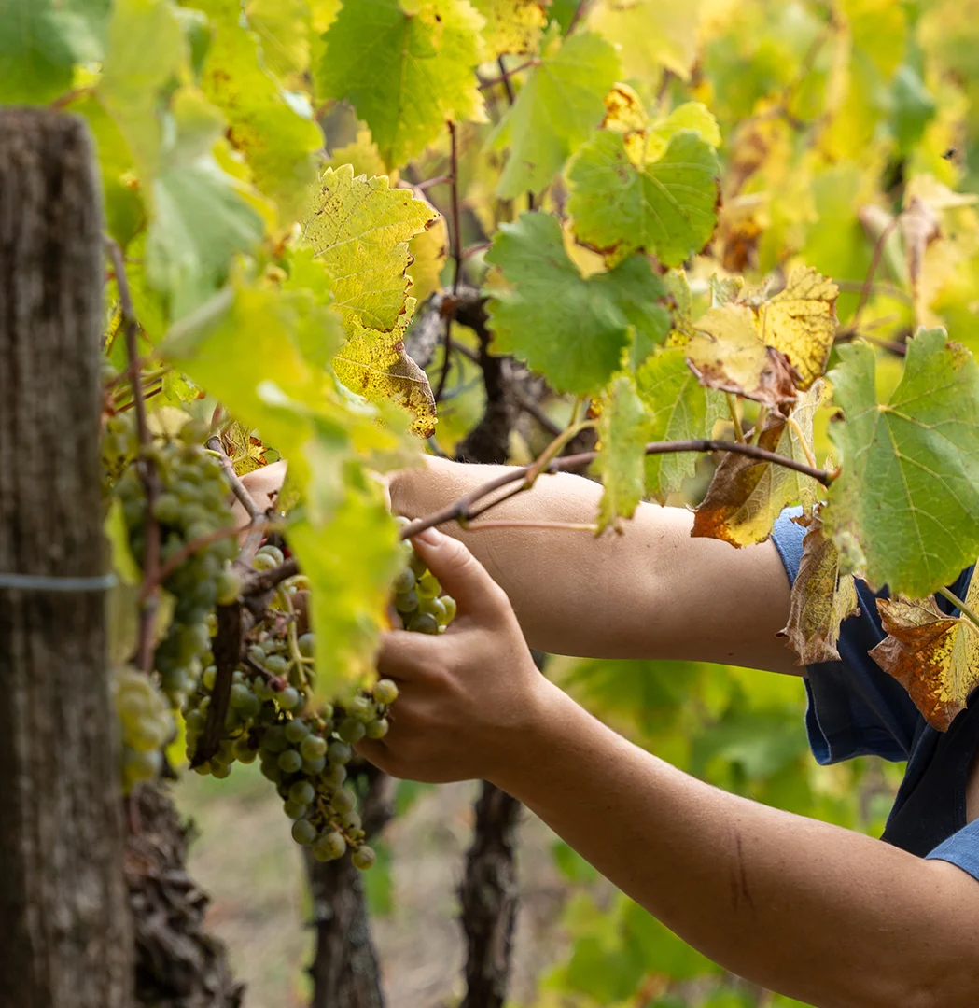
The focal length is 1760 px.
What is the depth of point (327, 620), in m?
0.79
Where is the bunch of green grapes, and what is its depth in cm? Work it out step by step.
Position in the image: (179, 527)
Opposite edges: (181, 428), (181, 703)
Apparent span = 703 − 428 = 275 px
Actual span ≈ 13.0 cm
Depth = focal length × actual span / apparent span = 1760 × 13.0 / 275 = 83.2 cm
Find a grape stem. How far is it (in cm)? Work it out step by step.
Position in the image: (141, 463)
Opposite edges: (117, 242), (150, 671)
Apparent span = √((150 − 117)² + (671 − 242)²) = 430 px
Actual span ≈ 20.2 cm
Depth = focal length × actual span / apparent span = 1760 × 20.2 / 430 = 82.7 cm
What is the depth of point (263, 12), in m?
1.22
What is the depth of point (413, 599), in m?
1.04
